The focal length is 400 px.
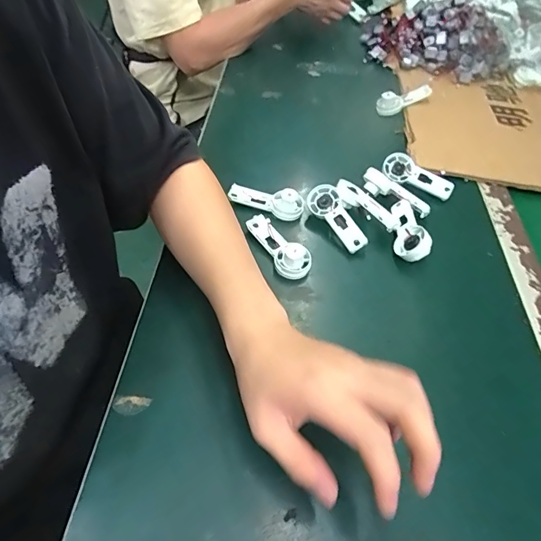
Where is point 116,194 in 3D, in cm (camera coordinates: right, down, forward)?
(-14.3, -7.1, 37.2)

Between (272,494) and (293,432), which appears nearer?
(293,432)

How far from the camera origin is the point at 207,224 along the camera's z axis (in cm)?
37.6

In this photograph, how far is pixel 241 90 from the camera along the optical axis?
27.56 inches

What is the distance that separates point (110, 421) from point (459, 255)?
0.417 meters

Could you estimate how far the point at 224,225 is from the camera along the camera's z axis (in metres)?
0.379

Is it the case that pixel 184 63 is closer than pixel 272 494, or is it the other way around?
pixel 272 494

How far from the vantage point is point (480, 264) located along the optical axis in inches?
18.75

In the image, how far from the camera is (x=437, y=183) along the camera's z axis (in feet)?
1.768

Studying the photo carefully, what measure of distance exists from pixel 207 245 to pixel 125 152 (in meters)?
0.111

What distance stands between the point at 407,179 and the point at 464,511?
38.7 cm

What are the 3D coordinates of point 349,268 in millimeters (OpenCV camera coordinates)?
(92, -2, 466)

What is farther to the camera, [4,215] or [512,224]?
[512,224]

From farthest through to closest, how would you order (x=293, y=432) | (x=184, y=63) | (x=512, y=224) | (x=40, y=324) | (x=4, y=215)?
(x=184, y=63) > (x=512, y=224) > (x=40, y=324) > (x=4, y=215) > (x=293, y=432)

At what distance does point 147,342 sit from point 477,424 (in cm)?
31.8

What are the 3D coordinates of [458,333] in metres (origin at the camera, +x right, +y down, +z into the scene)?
(0.198, 0.066, 0.421)

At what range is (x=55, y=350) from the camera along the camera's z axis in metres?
0.384

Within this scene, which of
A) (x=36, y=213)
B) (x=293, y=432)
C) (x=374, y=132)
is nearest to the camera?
(x=293, y=432)

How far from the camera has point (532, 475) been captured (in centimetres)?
33.6

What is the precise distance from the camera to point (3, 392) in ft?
1.115

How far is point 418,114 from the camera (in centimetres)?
73.6

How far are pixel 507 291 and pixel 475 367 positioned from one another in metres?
0.112

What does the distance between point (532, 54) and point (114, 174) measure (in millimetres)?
870
